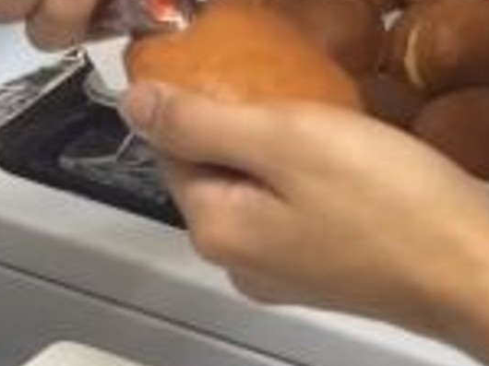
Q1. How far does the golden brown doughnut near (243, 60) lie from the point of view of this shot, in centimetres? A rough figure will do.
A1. 117

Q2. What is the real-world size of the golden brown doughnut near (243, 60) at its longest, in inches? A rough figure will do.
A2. 4

